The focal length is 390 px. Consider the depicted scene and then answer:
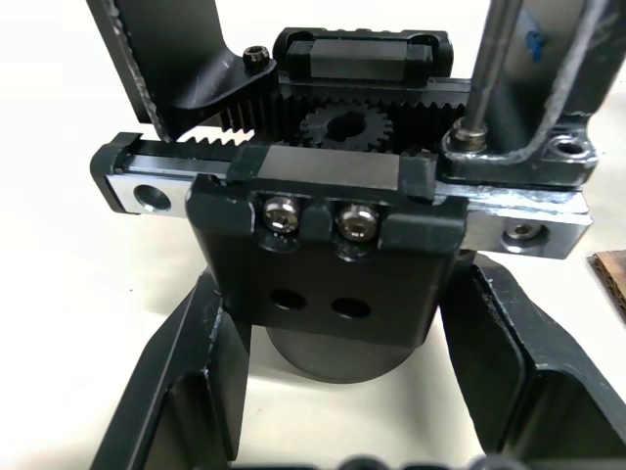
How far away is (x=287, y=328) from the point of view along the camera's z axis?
65mm

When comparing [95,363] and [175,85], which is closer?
[175,85]

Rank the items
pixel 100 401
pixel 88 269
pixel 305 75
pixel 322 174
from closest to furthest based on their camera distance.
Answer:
pixel 322 174 < pixel 305 75 < pixel 100 401 < pixel 88 269

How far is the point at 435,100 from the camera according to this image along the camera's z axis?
6.7cm

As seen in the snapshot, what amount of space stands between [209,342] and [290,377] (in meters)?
0.042

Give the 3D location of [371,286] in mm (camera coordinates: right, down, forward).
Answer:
(9, 8, 56)

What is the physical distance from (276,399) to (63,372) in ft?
0.193

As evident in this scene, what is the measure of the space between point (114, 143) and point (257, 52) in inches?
1.27

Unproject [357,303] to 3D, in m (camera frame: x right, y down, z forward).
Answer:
(0.007, 0.011, 0.060)

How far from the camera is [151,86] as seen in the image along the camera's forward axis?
0.061m

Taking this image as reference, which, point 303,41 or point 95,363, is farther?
point 95,363

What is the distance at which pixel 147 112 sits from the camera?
0.064m

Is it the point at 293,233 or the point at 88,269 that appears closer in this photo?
the point at 293,233

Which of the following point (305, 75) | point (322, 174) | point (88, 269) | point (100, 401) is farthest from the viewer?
point (88, 269)

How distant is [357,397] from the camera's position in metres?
0.095

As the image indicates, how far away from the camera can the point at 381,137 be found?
0.062 metres

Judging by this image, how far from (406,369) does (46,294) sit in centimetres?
11.0

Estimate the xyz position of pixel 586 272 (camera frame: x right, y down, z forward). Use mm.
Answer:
(86, 13, 117)

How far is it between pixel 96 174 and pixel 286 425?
0.070m

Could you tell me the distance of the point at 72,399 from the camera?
0.321ft

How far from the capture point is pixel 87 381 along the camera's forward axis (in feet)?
0.329

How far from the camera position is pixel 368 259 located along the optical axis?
53mm
